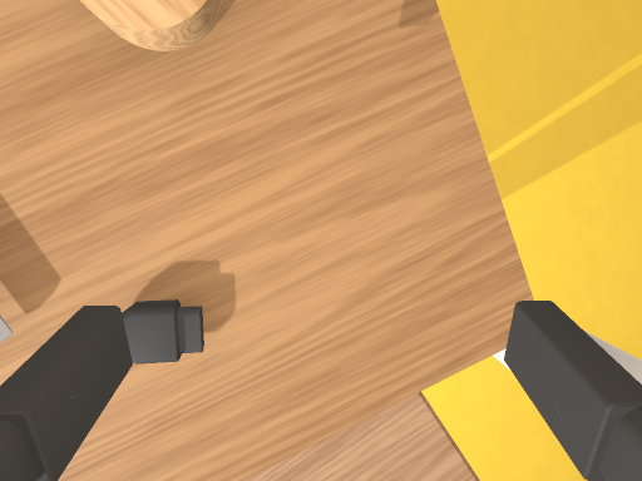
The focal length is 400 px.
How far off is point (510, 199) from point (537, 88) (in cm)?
30.3

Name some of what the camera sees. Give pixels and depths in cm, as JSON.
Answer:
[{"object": "plug", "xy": [163, 331], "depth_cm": 17.0}]

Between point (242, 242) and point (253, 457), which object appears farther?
point (253, 457)

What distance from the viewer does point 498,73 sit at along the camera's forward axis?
1042 mm

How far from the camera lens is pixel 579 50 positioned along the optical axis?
1063 mm

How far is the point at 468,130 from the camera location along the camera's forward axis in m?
0.187

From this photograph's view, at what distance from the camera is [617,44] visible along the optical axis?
1.075 m

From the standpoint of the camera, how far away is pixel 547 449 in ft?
4.286

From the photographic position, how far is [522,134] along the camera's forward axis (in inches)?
42.68

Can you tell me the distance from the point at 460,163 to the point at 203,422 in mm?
178

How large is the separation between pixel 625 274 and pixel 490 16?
2.855 feet

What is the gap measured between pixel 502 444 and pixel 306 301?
1.384 meters

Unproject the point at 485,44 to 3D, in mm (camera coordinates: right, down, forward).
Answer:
(426, -507, 1022)

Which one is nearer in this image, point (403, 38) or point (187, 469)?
point (403, 38)

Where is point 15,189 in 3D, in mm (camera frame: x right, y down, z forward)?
(-126, -21, 163)

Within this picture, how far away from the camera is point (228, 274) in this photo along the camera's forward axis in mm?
183

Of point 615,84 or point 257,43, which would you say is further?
point 615,84

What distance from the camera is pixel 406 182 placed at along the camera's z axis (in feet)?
0.614
